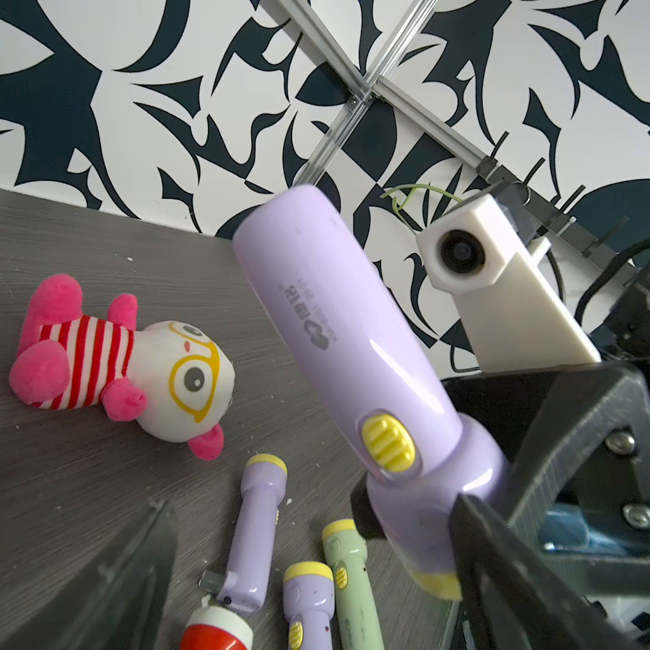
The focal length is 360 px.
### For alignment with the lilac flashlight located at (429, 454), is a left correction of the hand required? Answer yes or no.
no

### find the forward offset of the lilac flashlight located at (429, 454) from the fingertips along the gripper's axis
around 1.1 cm

